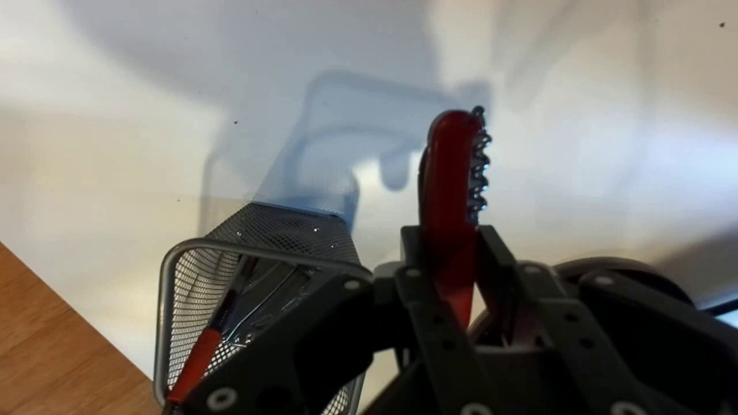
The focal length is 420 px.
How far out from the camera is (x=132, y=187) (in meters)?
0.281

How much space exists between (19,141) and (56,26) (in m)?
0.077

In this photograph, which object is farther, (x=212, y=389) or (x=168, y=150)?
(x=168, y=150)

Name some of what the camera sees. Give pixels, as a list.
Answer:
- red-and-dark stick [199,357]

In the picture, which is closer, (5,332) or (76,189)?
(76,189)

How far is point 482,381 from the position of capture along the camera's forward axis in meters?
0.076

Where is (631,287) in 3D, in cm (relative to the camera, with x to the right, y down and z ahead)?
(7.2, 2.2, 11.7)

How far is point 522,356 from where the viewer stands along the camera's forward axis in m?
0.094

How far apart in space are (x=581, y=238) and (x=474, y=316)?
101 millimetres

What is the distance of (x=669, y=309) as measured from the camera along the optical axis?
10.7 centimetres

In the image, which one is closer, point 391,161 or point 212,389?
point 212,389

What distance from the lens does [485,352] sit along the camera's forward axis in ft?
0.313

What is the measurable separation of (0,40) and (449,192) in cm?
27.8

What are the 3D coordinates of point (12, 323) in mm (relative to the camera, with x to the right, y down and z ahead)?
(-987, 313, 1165)

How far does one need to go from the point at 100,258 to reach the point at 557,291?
30.2cm

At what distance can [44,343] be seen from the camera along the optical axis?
1194 millimetres

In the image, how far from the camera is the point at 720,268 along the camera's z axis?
0.334 metres

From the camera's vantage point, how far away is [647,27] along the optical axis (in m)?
0.267
